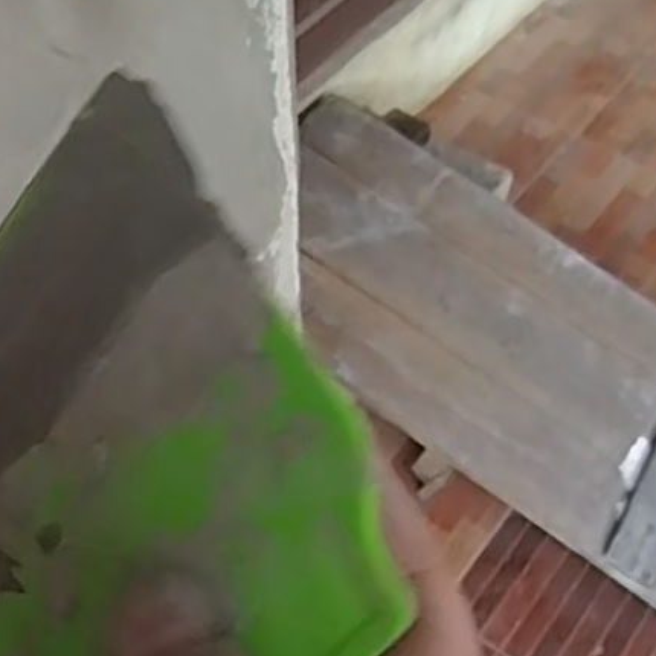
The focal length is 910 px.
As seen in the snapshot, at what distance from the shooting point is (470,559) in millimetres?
1560

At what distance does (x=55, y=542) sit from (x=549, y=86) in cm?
228.5

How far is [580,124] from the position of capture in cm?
221.0

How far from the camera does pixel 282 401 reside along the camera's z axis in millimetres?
155

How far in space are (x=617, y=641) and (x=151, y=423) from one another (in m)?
1.47

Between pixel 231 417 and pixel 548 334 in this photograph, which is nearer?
pixel 231 417

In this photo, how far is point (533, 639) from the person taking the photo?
4.839 feet

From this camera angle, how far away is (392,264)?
1.62 metres

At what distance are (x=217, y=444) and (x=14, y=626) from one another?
0.06 meters

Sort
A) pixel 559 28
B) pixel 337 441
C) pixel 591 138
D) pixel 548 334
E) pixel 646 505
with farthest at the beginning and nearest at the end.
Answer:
pixel 559 28, pixel 591 138, pixel 548 334, pixel 646 505, pixel 337 441

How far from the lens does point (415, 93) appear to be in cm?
214.0

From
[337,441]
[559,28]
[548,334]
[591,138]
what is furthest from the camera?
[559,28]

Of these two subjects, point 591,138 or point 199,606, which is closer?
point 199,606

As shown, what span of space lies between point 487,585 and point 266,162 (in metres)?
1.33

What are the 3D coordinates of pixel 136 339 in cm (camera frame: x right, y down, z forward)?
(-3.5, 0.2, 16.5)

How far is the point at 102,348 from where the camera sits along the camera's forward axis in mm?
167

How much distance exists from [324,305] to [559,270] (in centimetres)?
48.6

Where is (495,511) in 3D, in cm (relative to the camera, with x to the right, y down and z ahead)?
(29.7, 32.8, 163.0)

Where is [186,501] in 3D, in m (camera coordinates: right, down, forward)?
(-0.026, 0.031, 0.163)

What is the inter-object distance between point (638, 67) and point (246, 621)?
2405mm

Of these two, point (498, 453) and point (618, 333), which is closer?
point (498, 453)

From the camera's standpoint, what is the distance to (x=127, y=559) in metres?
0.17

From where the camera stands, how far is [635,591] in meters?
1.44
